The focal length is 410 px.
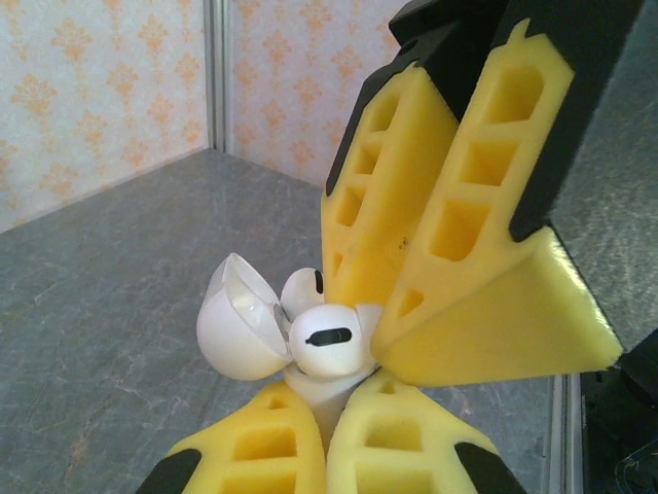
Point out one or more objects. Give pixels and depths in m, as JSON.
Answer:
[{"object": "white charging case", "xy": [239, 334], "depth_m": 0.079}]

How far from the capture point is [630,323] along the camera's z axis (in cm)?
6.4

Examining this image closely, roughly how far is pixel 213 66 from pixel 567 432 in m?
0.809

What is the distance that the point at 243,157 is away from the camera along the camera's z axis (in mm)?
894

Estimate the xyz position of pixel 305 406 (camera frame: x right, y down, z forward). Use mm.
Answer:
(-4, 32, 81)

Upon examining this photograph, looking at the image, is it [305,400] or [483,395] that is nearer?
[305,400]

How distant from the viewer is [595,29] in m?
0.057

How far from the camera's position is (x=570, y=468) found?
37.3cm

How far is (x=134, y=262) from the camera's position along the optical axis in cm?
53.1

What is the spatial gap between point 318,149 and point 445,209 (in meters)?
0.750

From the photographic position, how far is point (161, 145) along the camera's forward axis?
76.6 centimetres

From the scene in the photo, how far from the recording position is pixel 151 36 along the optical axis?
664mm

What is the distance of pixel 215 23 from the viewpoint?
2.436 ft

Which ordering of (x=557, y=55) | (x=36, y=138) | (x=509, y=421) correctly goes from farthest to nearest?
(x=36, y=138)
(x=509, y=421)
(x=557, y=55)

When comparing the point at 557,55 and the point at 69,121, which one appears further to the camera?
the point at 69,121

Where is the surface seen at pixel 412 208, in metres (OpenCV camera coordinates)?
(0.021, -0.009, 0.095)

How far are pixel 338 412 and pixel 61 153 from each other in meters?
0.673

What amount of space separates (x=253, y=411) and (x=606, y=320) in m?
0.062
